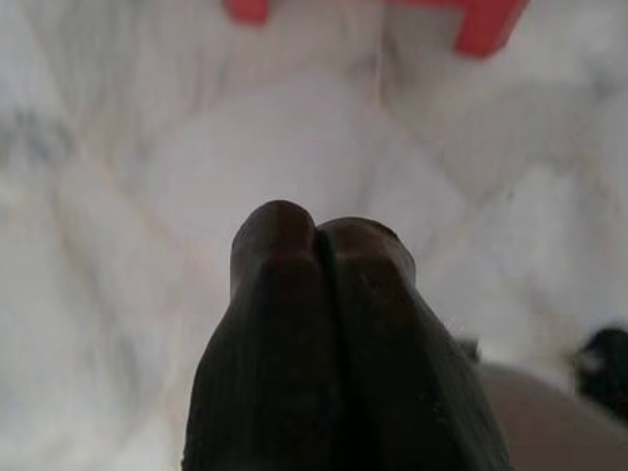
1. distance camera the point at <180, 238>
Approx. 652 millimetres
2. How far off is the point at <496, 218> from whoever took this picture?
Approx. 651 millimetres
3. What distance separates the point at <199, 2> from the camera?
Approx. 657 millimetres
4. Guess how far the point at <205, 3> is from the lens.
Approx. 657 millimetres
